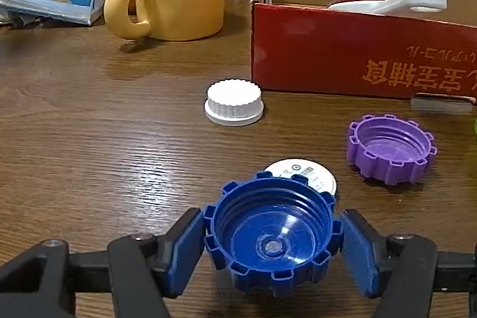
farther from lens, the blue cap at <274, 231> or the purple cap at <401, 157>: the purple cap
the purple cap at <401, 157> width (real): 5.2 centimeters
